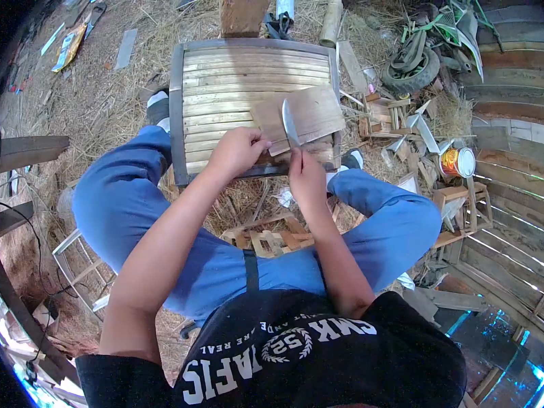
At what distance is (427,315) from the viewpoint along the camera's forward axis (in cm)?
107.0

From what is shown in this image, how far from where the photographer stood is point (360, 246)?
46.4 cm

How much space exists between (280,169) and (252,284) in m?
0.256

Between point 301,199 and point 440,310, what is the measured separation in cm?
165.8

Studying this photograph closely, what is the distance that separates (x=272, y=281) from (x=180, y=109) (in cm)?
41.4

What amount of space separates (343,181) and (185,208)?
60.6 centimetres

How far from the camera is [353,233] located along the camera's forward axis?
1.647 ft

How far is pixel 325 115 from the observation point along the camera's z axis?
1.374ft

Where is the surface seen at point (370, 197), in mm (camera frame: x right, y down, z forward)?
(302, -20, 593)

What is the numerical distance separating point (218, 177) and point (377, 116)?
942mm

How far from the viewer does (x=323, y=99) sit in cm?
40.9

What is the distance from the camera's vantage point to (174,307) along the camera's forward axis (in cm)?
35.1

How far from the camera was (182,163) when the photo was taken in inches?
15.94

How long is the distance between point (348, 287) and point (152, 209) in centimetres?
38.5

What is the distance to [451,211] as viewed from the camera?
1016 millimetres

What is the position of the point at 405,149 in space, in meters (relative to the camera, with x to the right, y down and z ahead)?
(0.736, -0.313, 0.966)

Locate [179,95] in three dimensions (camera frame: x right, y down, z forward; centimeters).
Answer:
(-20.1, -23.0, 37.0)

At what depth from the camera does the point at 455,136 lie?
0.798m
